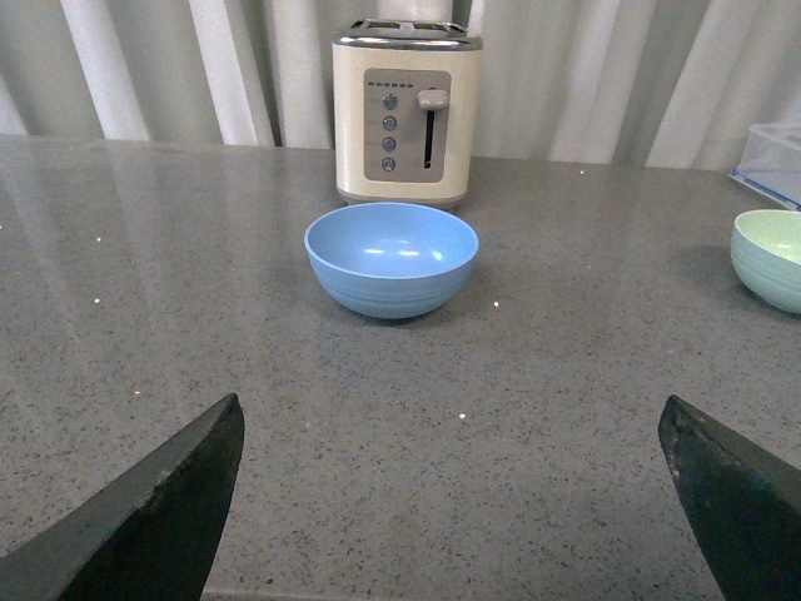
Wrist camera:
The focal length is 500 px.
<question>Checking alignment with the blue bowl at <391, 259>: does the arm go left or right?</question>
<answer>left</answer>
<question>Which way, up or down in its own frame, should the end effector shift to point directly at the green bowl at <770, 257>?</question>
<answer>down</answer>
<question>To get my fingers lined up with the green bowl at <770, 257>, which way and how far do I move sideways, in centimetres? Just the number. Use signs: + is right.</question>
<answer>28.9</answer>
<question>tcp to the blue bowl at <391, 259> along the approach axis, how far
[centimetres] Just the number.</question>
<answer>34.0</answer>
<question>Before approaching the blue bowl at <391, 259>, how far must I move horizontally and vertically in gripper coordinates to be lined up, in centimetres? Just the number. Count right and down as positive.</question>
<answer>[-1.6, 12.1]</answer>
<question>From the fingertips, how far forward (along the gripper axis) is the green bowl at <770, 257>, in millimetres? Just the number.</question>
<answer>286</answer>
